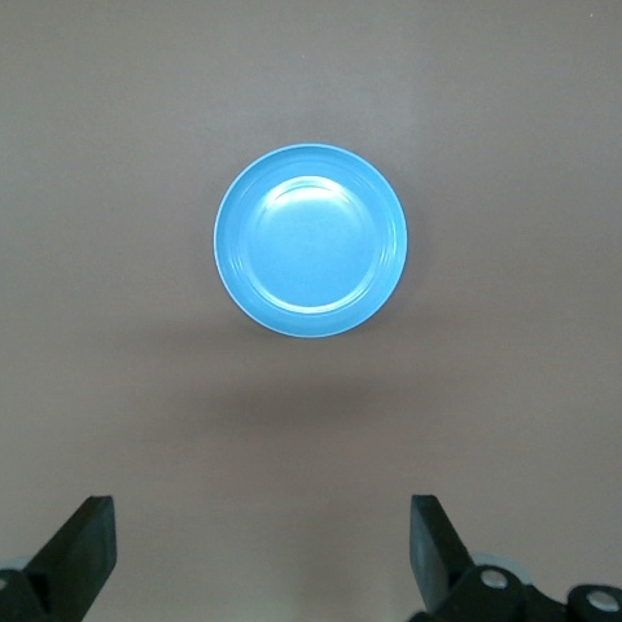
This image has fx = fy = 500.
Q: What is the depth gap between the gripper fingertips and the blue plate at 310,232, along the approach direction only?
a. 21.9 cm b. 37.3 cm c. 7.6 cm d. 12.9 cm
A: b
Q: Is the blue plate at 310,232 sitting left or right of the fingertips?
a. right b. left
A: a
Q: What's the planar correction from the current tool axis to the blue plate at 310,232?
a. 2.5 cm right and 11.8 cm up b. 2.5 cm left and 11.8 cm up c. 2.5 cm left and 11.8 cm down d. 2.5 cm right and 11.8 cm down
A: a
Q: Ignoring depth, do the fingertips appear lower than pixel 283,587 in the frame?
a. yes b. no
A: b
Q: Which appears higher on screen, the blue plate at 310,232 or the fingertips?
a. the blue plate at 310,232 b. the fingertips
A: a
